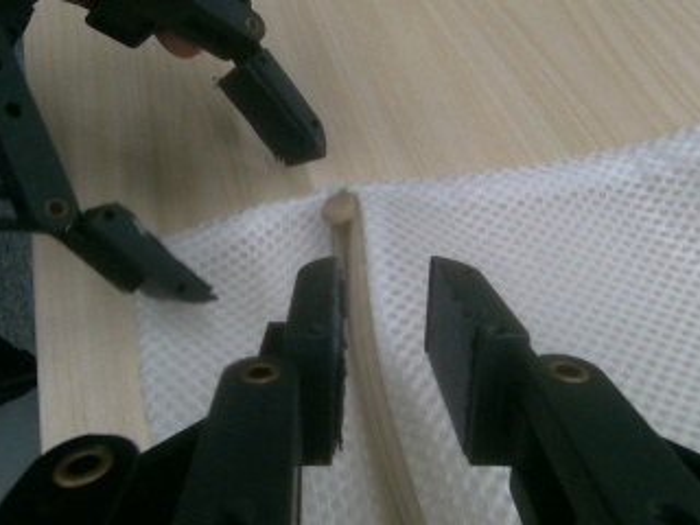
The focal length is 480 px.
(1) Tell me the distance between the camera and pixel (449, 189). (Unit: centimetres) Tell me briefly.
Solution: Somewhere near 18.1 centimetres.
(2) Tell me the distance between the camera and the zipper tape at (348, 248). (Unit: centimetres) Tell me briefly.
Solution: Somewhere near 16.8 centimetres.
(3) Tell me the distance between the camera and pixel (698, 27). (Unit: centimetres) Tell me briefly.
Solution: Somewhere near 21.1 centimetres.
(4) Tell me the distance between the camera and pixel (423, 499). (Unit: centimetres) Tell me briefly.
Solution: Somewhere near 13.2 centimetres.
